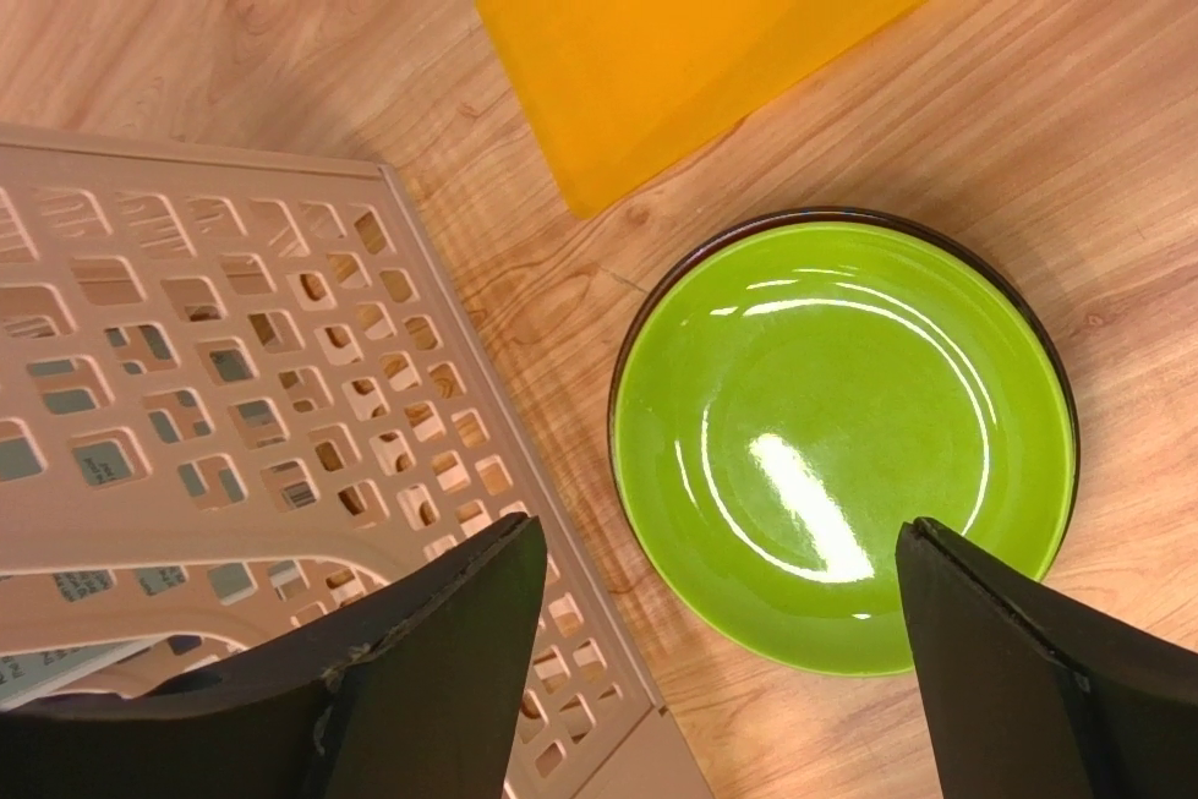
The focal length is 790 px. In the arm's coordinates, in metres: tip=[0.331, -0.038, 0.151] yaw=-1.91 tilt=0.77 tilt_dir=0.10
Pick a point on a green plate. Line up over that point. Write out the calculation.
Green plate: at (843, 441)
Spot straight below the gripper: (862, 418)
Offset right in the image ≈ -0.006 m
Offset up in the image ≈ -0.009 m
Image right, in the arm's axes = (cos(yaw), sin(yaw)) = (cos(-1.91), sin(-1.91)) = (-0.333, -0.943)
Image up, in the arm's axes = (-sin(yaw), cos(yaw)) = (0.943, -0.333)
Move = offset right · image right + offset up · image up = -0.006 · (-0.333, -0.943) + (-0.009) · (0.943, -0.333) = (-0.006, 0.009) m
Goal = tip + move = (0.331, -0.038) + (-0.006, 0.009) = (0.325, -0.029) m
Length of the move = √((-0.006)² + 0.009²) = 0.011 m
Lined up to begin with (within 0.02 m)? 0.011 < 0.02, so yes
